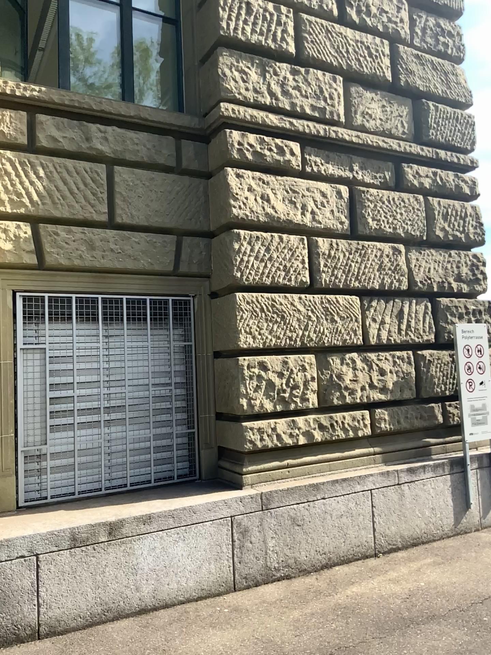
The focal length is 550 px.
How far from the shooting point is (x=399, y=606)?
351 cm

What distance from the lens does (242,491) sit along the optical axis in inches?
160

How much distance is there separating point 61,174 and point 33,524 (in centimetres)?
244

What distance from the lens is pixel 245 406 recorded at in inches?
167

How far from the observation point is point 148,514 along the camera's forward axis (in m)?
3.61

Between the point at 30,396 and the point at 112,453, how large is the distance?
80cm

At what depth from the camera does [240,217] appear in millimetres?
4359

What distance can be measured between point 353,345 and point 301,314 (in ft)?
1.95

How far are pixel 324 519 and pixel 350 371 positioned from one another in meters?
1.25

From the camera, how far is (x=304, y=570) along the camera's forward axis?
13.7ft

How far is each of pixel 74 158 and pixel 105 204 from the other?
1.30 ft

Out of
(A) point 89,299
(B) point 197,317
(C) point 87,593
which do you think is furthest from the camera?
(B) point 197,317

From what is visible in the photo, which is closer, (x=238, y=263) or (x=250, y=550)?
(x=250, y=550)

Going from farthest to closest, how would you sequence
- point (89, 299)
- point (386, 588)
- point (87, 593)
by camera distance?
1. point (89, 299)
2. point (386, 588)
3. point (87, 593)

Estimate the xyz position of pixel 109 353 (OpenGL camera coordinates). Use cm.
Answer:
(-106, -26, -431)

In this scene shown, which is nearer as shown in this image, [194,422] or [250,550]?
[250,550]

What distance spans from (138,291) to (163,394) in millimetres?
861

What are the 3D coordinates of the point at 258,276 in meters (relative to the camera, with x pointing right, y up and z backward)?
(0.11, 0.35, -4.40)

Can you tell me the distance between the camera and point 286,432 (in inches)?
172

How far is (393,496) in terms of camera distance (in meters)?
4.59

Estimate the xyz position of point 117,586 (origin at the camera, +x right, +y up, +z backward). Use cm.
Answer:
(-80, -168, -344)

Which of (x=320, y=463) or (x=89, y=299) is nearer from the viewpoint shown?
(x=89, y=299)

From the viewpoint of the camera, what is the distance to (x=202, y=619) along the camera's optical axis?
343 centimetres
